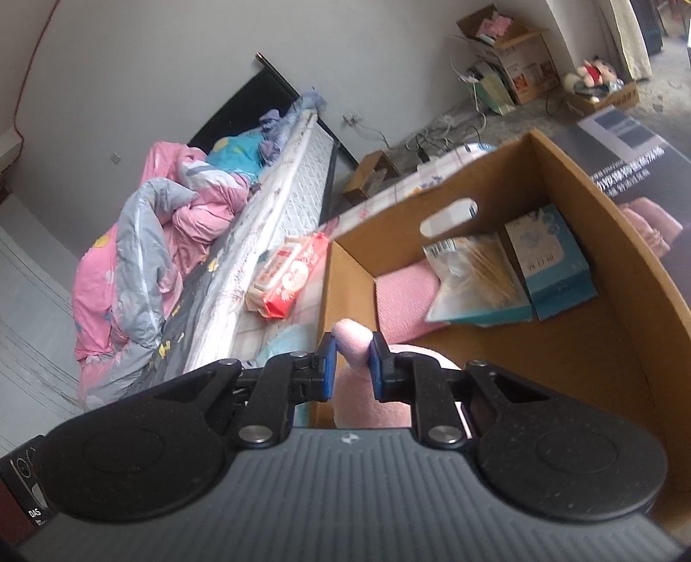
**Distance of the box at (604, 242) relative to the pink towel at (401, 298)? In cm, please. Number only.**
24.6

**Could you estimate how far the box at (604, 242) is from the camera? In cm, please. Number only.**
21.2

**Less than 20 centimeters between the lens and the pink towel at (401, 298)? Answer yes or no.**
No.

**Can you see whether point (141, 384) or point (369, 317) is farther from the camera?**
point (141, 384)

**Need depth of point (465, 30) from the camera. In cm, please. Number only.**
139.1

